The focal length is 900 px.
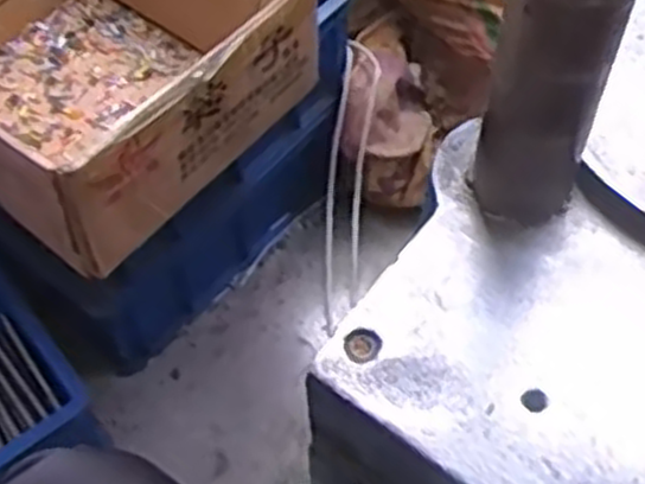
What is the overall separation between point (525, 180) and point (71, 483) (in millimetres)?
308

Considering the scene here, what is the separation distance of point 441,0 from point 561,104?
53.9 centimetres

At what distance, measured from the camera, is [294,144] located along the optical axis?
1.012 metres

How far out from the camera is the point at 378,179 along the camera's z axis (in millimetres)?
1058

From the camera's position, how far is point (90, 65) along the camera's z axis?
85.8 cm

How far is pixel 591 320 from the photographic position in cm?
54.0

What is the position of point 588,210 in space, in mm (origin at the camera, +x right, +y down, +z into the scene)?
(171, -21, 577)

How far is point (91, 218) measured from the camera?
0.667 metres

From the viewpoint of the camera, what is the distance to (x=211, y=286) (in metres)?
1.079

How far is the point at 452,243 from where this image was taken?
56.8cm

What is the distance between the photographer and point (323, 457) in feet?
2.059

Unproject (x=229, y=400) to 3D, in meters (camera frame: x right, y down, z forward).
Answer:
(-0.102, 0.173, 1.007)

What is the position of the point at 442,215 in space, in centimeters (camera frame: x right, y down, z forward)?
(7.8, -1.8, 58.1)

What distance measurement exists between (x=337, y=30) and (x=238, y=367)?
0.389 metres

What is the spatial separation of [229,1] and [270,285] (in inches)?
14.53

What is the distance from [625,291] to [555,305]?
4.5 cm

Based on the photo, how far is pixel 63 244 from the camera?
0.698 m
